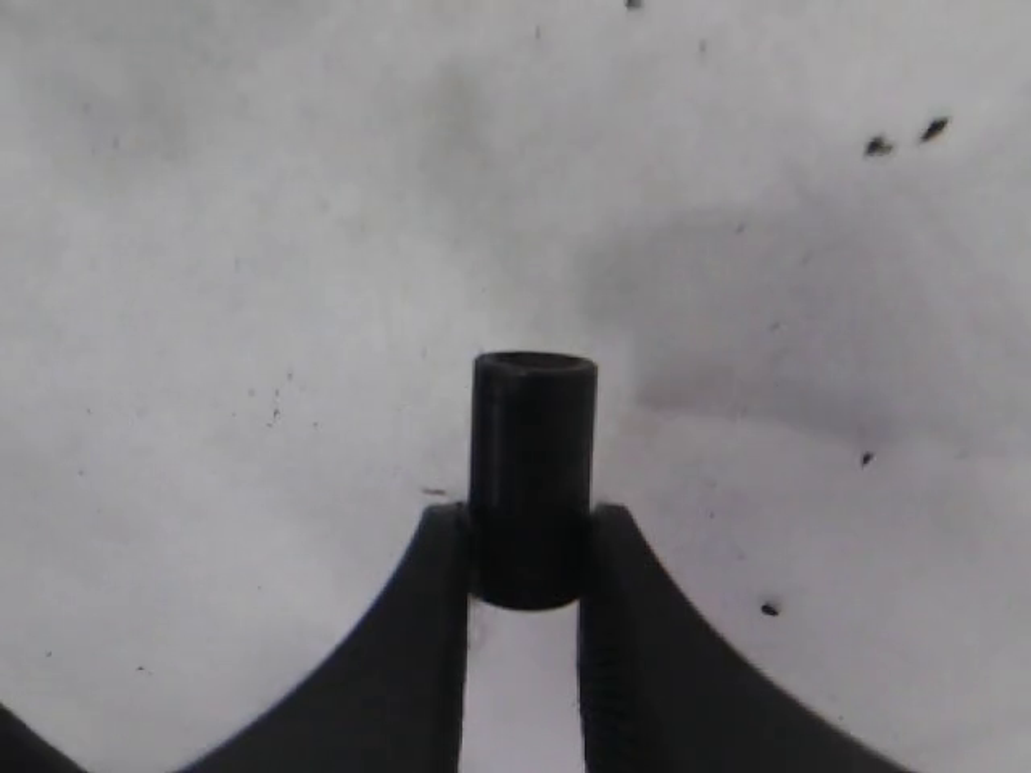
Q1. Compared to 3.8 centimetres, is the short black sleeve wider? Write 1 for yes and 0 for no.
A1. 0

